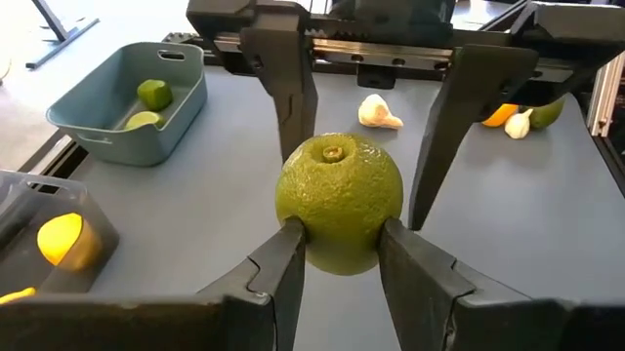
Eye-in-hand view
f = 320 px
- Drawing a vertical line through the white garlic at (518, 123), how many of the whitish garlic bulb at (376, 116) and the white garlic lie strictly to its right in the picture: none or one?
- None
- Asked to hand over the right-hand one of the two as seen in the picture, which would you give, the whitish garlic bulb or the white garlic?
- The white garlic
